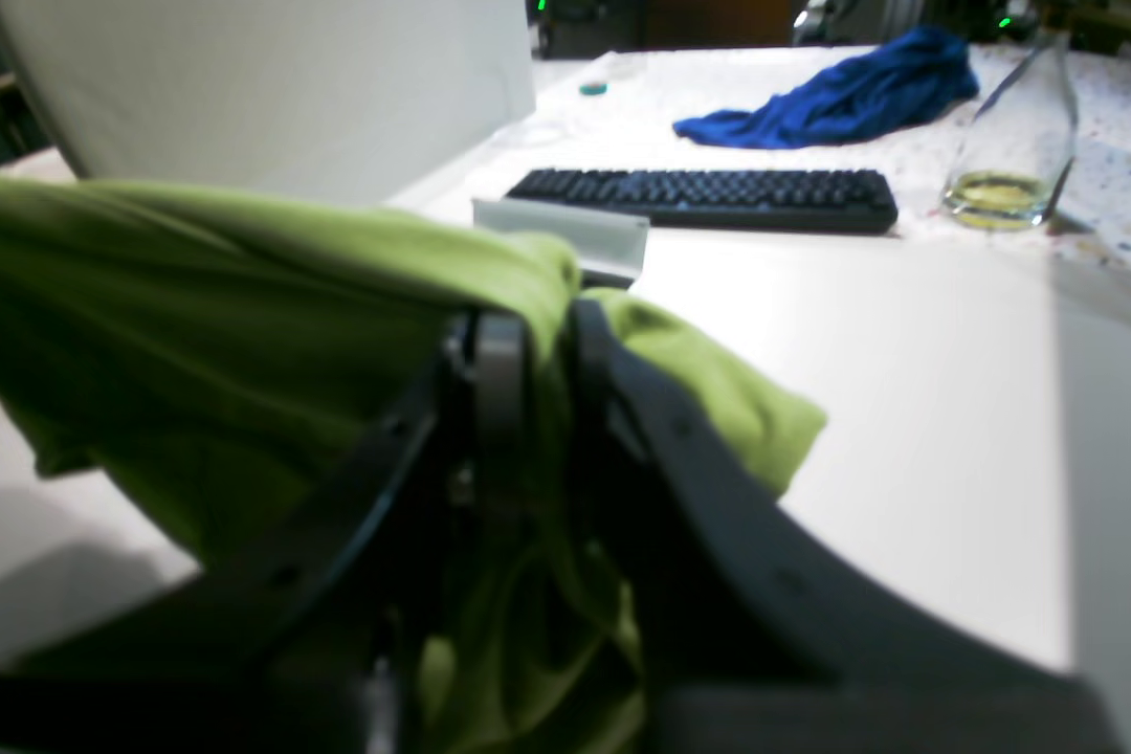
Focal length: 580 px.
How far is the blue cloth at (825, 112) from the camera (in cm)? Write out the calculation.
Real size ≈ 36.5 cm
Edges: (738, 147), (968, 57)
Size in pixels = sqrt((968 - 738)^2 + (147 - 57)^2) = 247 px
Distance from the camera = focal length * real size / size in pixels = 580 * 36.5 / 247 = 85.7 cm
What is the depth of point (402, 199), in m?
0.803
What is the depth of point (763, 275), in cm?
54.0
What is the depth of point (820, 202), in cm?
60.1
